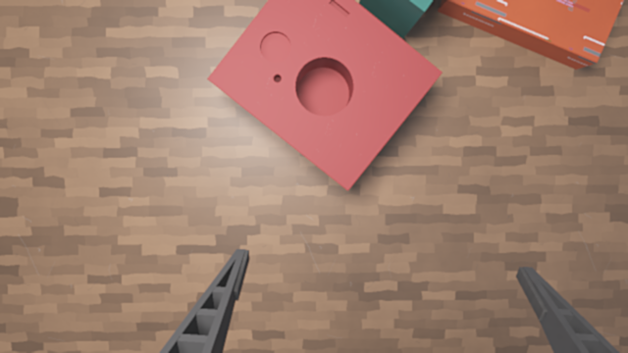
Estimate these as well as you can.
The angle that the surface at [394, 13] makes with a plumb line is 0 deg.
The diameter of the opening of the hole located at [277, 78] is 0.3 in.
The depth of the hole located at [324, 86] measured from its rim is 1.6 in.
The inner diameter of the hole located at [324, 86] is 1.9 in.
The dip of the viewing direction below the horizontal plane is 87 deg.
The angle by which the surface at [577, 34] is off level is 0 deg.
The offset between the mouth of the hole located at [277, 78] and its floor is 0.5 in.
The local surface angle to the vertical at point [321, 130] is 90 deg.
